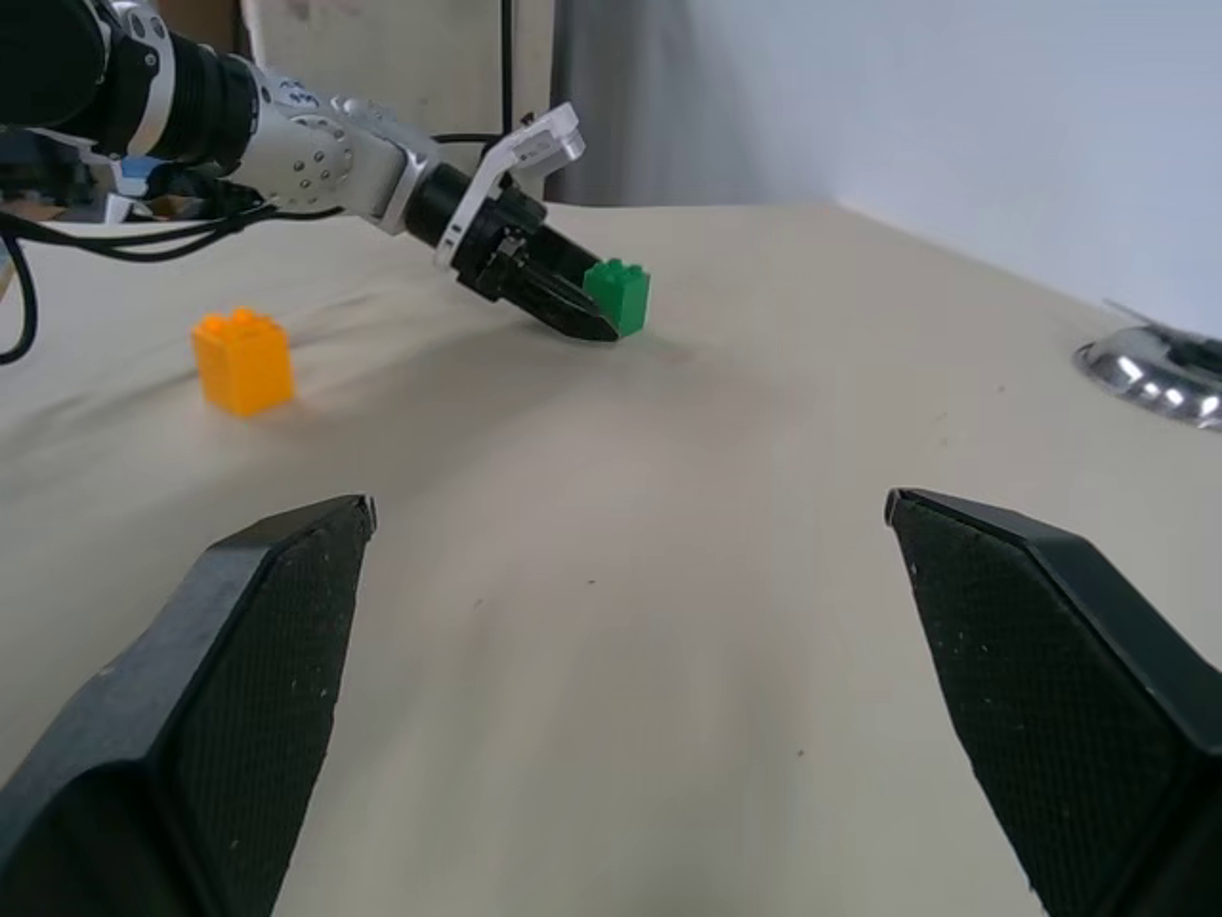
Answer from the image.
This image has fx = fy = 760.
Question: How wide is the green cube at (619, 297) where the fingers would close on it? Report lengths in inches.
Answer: approx. 1.5 inches

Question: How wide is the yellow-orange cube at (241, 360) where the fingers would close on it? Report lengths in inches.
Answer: approx. 1.6 inches

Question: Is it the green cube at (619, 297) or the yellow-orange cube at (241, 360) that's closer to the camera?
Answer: the yellow-orange cube

